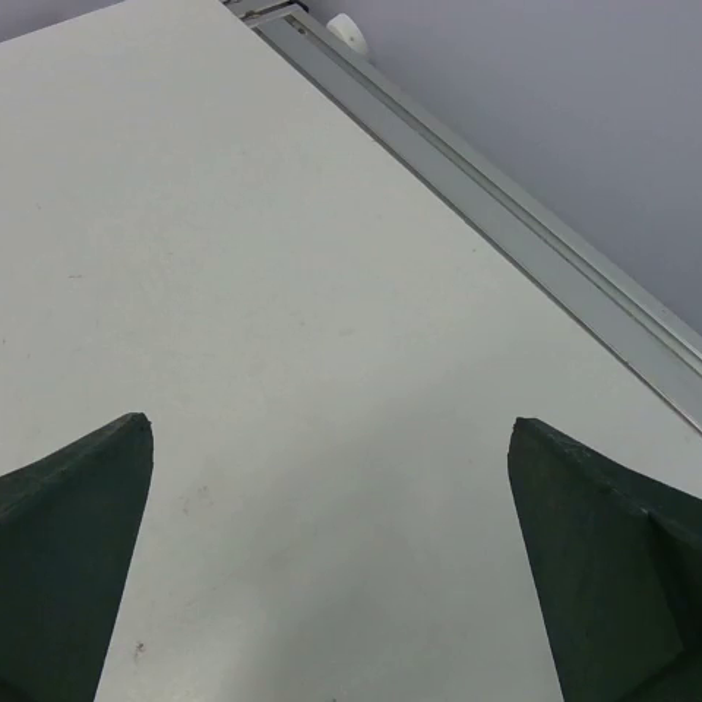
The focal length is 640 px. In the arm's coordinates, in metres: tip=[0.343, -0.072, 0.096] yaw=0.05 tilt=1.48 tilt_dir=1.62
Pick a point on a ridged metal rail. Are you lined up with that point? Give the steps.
Ridged metal rail: pixel (606, 307)
Spot straight below the gripper: (345, 556)
Offset right in the picture ≈ 0.125 m
Offset up in the picture ≈ 0.117 m
Picture right, in the arm's axes = (cos(yaw), sin(yaw)) = (cos(0.05), sin(0.05)) = (0.999, 0.050)
Picture up, in the arm's axes = (-sin(yaw), cos(yaw)) = (-0.050, 0.999)
Move = offset right × picture right + offset up × picture up = 0.125 × (0.999, 0.050) + 0.117 × (-0.050, 0.999) = (0.119, 0.123) m
New position = tip + move = (0.343, -0.072) + (0.119, 0.123) = (0.462, 0.051) m
Length of the move = √(0.119² + 0.123²) = 0.171 m
Lined up (within 0.02 m)? 0.171 ≥ 0.02, so no
